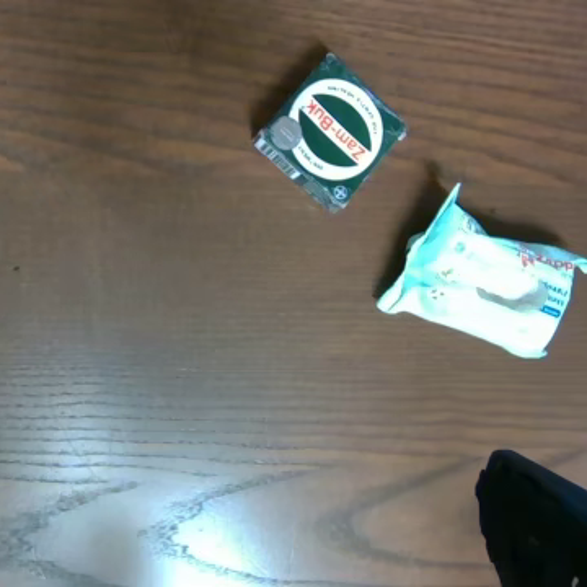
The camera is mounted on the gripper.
> How far must I translate sideways so my jaws align with the packet at <485, 284>?
A) left 15.5 centimetres
B) right 15.5 centimetres
B
> remaining gripper advance to the packet at <485, 284>?
A) 20.8 centimetres
B) 63.2 centimetres
C) 36.2 centimetres
A
